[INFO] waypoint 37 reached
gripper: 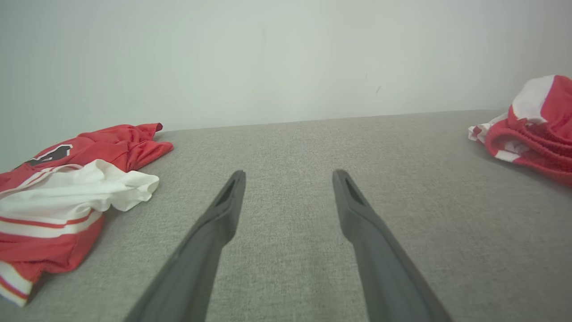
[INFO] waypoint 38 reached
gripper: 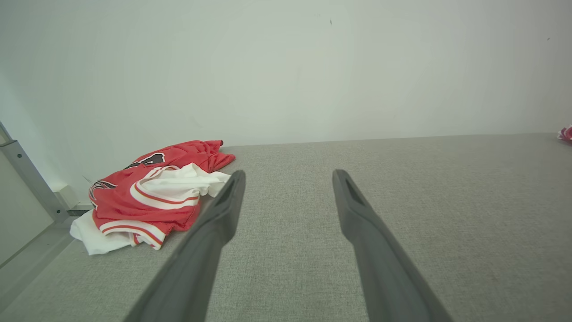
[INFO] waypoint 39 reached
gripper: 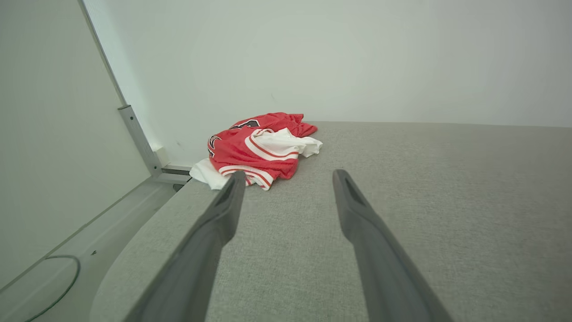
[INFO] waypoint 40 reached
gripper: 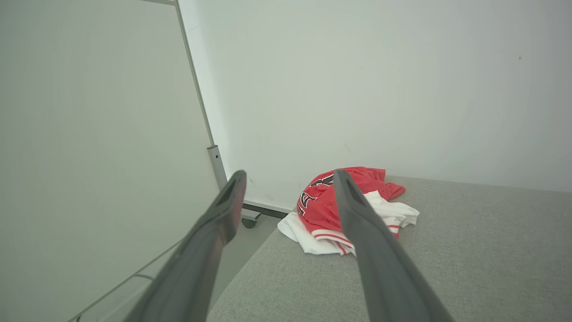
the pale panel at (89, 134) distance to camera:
57.9 cm
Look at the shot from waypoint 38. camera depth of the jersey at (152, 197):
27.5 cm
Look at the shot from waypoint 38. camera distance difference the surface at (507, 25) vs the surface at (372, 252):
43.3 cm
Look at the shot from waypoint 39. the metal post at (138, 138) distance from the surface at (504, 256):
104.7 cm
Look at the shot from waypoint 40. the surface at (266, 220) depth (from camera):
102.8 cm
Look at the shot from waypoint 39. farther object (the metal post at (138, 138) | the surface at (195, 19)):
The metal post at (138, 138)
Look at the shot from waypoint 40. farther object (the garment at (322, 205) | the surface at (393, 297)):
The garment at (322, 205)
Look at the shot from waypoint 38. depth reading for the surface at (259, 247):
24.3 cm
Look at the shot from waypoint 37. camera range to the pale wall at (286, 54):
47.1 cm
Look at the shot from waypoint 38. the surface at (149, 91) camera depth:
60.6 cm
